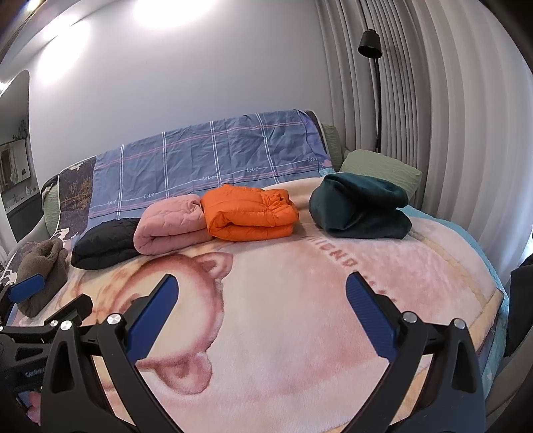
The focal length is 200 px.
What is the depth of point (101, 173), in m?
0.95
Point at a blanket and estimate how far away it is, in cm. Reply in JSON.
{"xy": [262, 344], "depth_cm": 22.7}
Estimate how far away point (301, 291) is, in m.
0.30
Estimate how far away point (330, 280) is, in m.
0.31
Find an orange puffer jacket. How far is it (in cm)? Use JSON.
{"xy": [237, 212], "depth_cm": 42.1}
